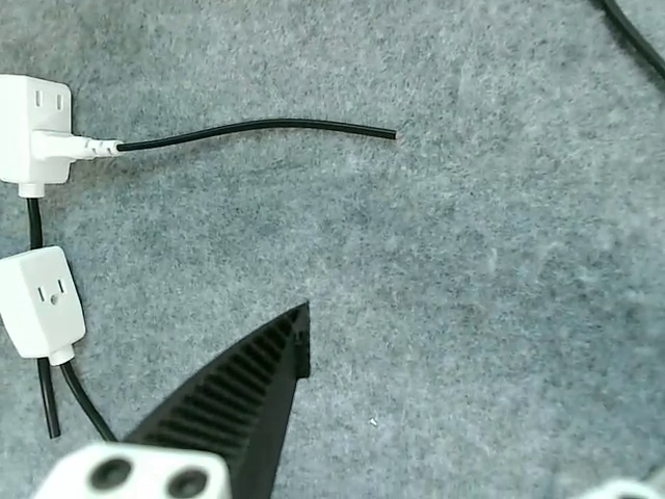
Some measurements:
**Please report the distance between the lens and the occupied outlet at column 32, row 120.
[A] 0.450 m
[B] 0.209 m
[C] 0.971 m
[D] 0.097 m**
[B] 0.209 m

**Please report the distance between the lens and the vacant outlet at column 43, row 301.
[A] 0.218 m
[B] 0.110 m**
[A] 0.218 m

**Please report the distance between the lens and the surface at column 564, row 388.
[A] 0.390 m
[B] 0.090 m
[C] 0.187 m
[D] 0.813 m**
[C] 0.187 m

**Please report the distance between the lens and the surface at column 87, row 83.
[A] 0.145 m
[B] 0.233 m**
[B] 0.233 m

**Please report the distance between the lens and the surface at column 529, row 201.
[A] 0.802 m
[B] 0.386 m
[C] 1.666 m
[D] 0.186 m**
[D] 0.186 m

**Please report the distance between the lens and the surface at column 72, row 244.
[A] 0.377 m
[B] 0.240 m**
[B] 0.240 m

